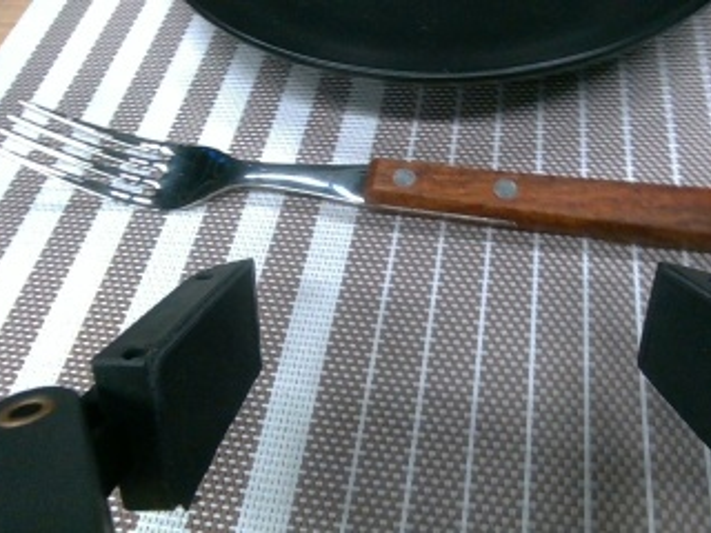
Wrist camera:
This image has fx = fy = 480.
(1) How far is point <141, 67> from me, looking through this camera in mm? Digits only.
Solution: 180
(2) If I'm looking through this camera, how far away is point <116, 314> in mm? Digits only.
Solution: 137
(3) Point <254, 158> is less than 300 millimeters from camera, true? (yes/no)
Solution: Yes
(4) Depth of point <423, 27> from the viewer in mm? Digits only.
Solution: 153
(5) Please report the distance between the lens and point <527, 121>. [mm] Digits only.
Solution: 143
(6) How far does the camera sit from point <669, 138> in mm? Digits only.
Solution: 133
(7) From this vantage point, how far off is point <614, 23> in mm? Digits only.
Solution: 129
